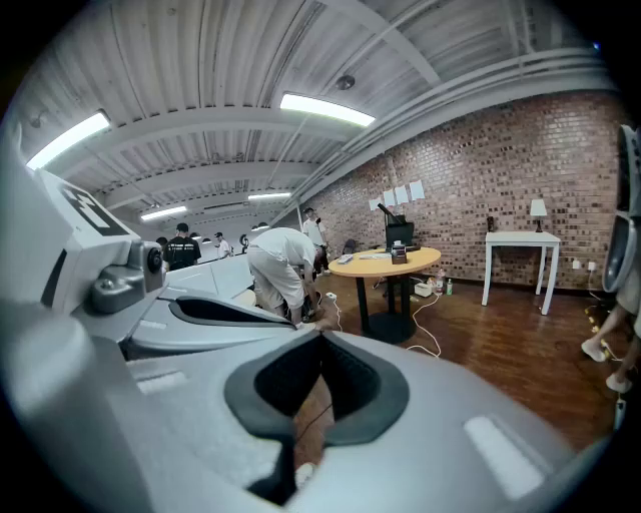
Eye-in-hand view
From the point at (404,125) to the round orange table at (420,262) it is 2.5 m.
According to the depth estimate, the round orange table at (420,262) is 0.9 m from the camera.
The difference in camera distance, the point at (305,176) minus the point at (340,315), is 1.8 m.
